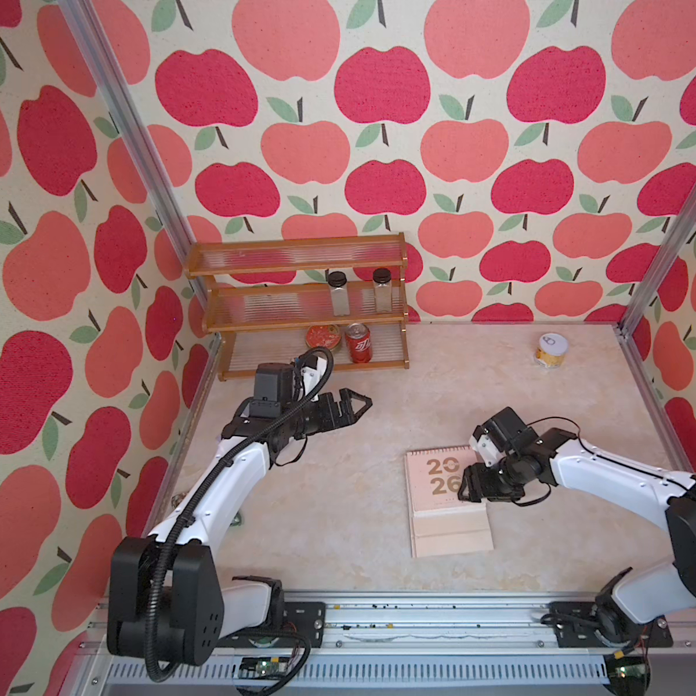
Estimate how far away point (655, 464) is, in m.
0.957
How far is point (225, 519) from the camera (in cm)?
49.4
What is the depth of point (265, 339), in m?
1.187
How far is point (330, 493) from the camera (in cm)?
91.6
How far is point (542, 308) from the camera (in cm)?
123.7
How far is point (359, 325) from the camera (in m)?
1.061
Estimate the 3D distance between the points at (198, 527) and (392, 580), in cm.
46.8
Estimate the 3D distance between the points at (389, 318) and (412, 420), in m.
0.256
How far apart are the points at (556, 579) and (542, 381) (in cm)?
48.3
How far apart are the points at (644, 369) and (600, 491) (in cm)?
76.3
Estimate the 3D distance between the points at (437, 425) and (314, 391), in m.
0.445
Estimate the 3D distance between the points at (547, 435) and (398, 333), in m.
0.600
